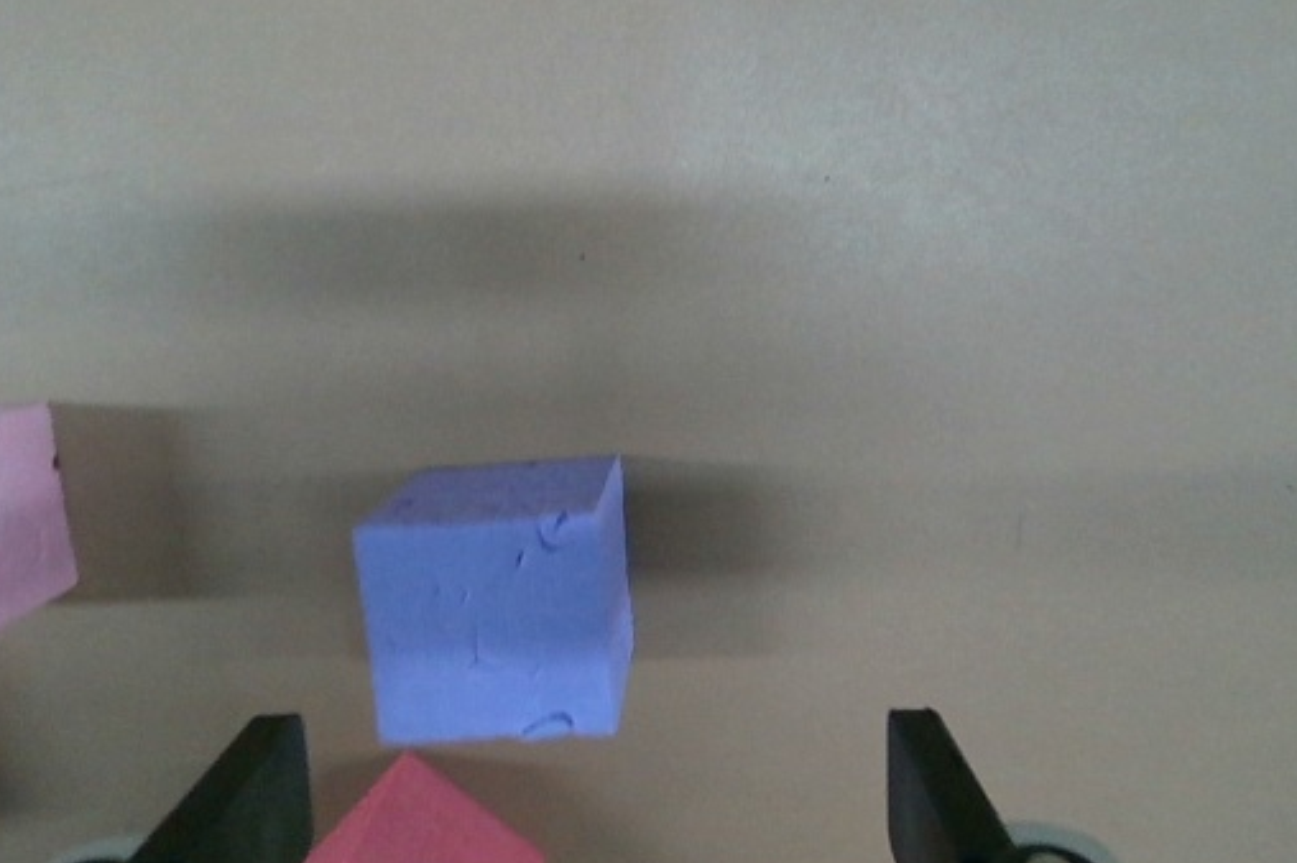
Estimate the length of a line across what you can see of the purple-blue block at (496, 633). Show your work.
Physical span ≈ 7.5 cm
Edges: (485, 467), (504, 737)
Apparent span = √((504 − 485)² + (737 − 467)²) = 271 px
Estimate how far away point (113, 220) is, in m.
0.294
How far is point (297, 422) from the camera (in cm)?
30.2
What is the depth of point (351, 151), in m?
0.289
